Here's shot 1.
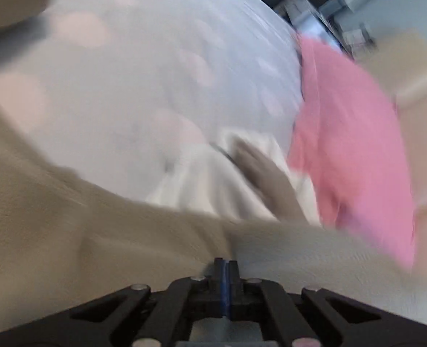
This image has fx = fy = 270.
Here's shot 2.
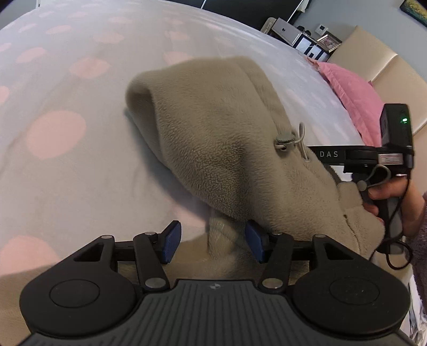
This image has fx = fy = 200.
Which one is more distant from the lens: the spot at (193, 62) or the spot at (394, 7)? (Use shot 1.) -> spot at (394, 7)
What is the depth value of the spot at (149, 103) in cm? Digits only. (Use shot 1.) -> 25.6
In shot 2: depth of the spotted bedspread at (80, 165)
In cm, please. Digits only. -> 16.0
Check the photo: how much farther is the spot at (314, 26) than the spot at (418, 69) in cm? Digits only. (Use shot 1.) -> 33.1
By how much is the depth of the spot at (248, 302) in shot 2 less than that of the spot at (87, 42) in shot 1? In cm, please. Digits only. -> 18.7
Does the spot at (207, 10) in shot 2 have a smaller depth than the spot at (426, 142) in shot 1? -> no
